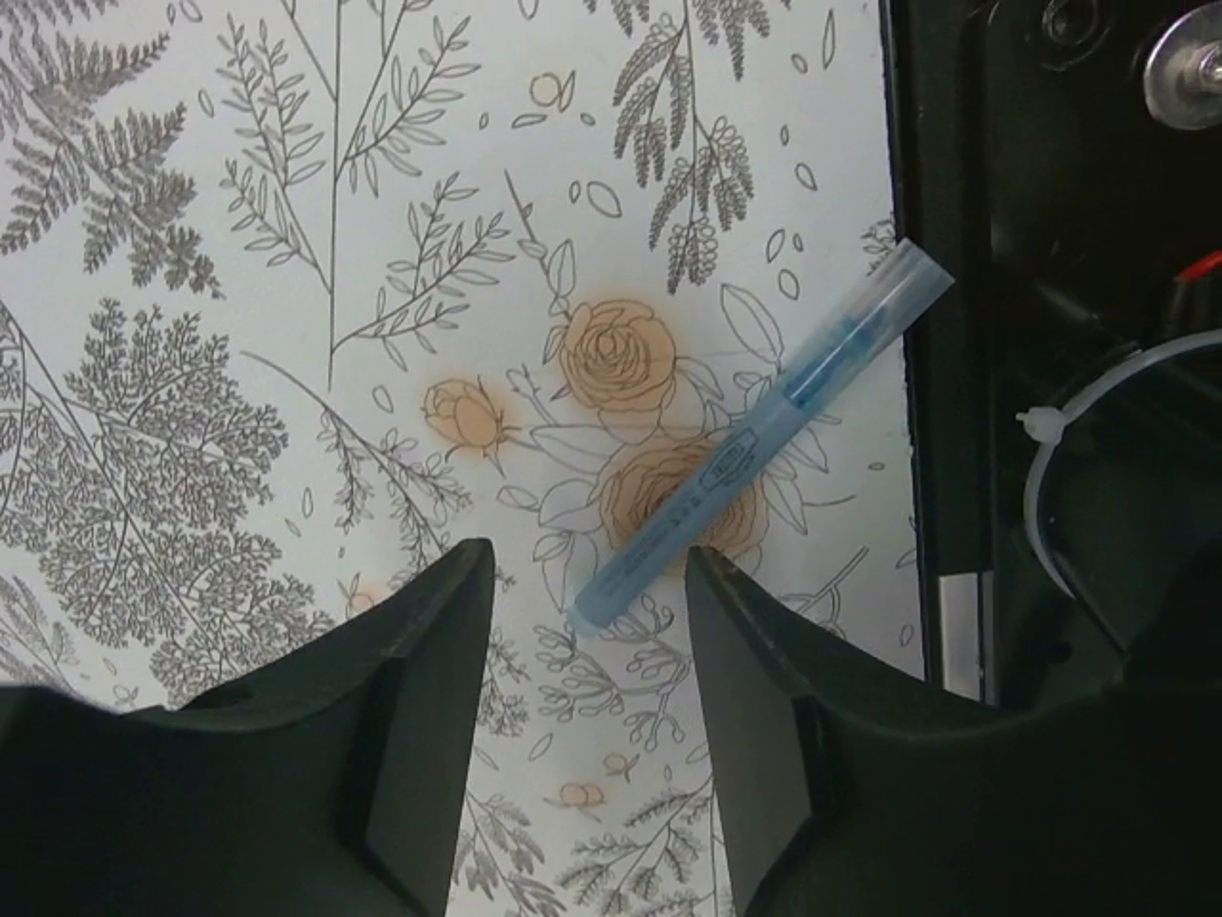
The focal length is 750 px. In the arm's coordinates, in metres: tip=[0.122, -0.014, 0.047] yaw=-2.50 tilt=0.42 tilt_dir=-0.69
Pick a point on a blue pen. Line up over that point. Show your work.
Blue pen: at (892, 297)
Going straight down, the gripper lands at: (607, 472)
Gap right in the image ≈ 0.058 m
Gap up in the image ≈ 0.047 m
Image right, in the arm's axes = (cos(yaw), sin(yaw)) = (cos(-2.50), sin(-2.50)) = (-0.801, -0.598)
Image up, in the arm's axes = (-sin(yaw), cos(yaw)) = (0.598, -0.801)
Move = gap right × image right + gap up × image up = 0.058 × (-0.801, -0.598) + 0.047 × (0.598, -0.801) = (-0.018, -0.072) m
Target = tip + move = (0.122, -0.014) + (-0.018, -0.072) = (0.104, -0.086) m
Distance to move = √((-0.018)² + (-0.072)²) = 0.074 m
Lined up before moving (within 0.02 m)? 0.074 ≥ 0.02, so no
